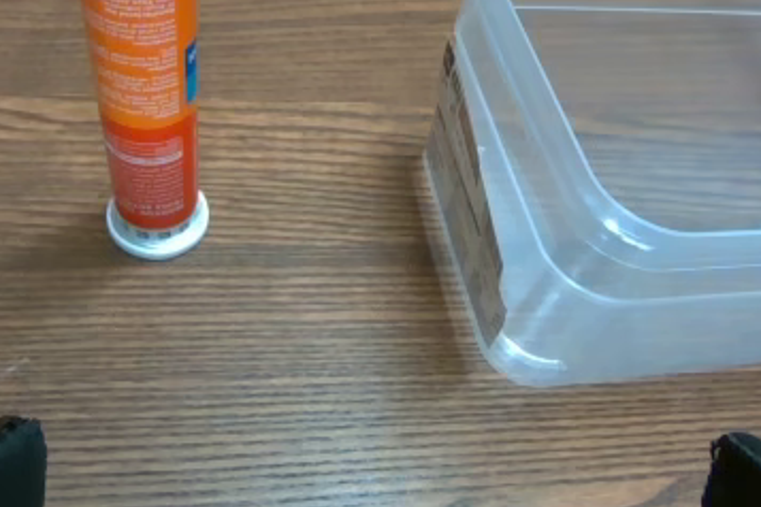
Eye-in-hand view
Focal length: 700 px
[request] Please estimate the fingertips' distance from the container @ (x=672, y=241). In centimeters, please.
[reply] 9.6 centimeters from the fingertips.
